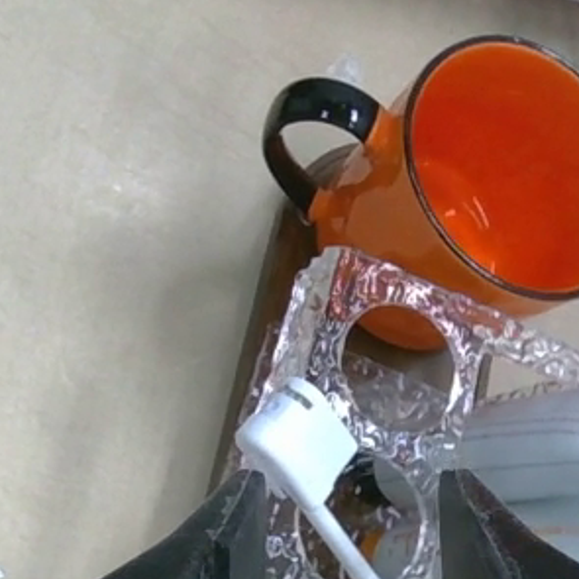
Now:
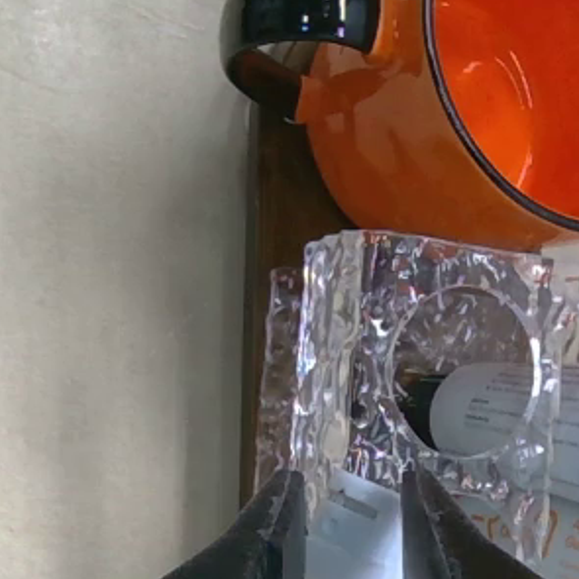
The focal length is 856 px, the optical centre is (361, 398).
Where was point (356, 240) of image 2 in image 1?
[333, 256]
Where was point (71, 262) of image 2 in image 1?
[114, 295]
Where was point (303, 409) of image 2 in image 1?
[268, 388]
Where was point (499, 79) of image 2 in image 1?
[465, 217]
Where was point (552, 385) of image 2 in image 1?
[466, 397]
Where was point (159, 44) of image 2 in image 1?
[220, 161]
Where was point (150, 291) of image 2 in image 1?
[169, 332]
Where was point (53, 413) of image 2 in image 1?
[68, 405]
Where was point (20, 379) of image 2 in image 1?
[50, 372]
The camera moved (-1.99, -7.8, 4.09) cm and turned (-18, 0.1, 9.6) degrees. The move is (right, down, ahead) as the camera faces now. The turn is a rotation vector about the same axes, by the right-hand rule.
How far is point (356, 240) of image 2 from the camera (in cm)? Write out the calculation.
Match in image 1: (333, 256)
Lens distortion: small
Without the rotation = (333, 256) rotated by (18, -0.1, -9.6) degrees = (278, -37)
Parallax in y = -37 - 240 = -277 px
Pixels from centre = -37 - 398 = -435 px
Depth = (focal length · move down - pixels from centre · move ahead) / parallax = (856 · (-7.8) - (-435) · 4.09) / (-277) = (-6676.8 - (-1779.15)) / (-277) = -4897.65 / (-277) = 17.7 cm
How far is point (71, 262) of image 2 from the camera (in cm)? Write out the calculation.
Match in image 1: (114, 295)
Lens distortion: small
Without the rotation = (114, 295) rotated by (18, -0.1, -9.6) degrees = (52, 52)
Parallax in y = 52 - 262 = -210 px
Pixels from centre = 52 - 398 = -346 px
Depth = (focal length · move down - pixels from centre · move ahead) / parallax = (856 · (-7.8) - (-346) · 4.09) / (-210) = (-6676.8 - (-1415.14)) / (-210) = -5261.66 / (-210) = 25.1 cm
